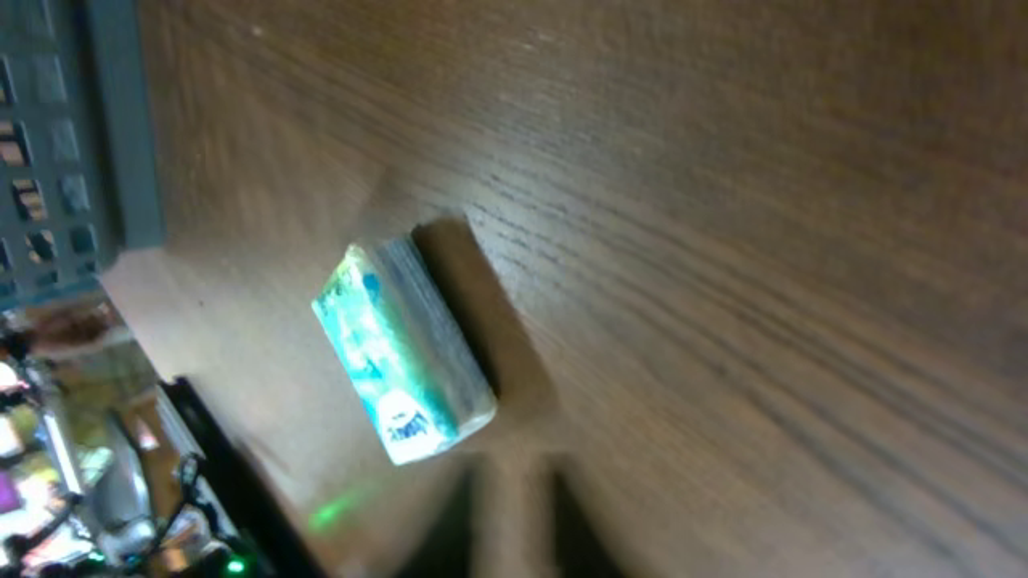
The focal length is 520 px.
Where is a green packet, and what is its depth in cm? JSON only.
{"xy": [379, 310], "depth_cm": 17.8}
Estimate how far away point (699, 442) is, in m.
0.138
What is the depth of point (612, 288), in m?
0.145
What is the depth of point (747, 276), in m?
0.119
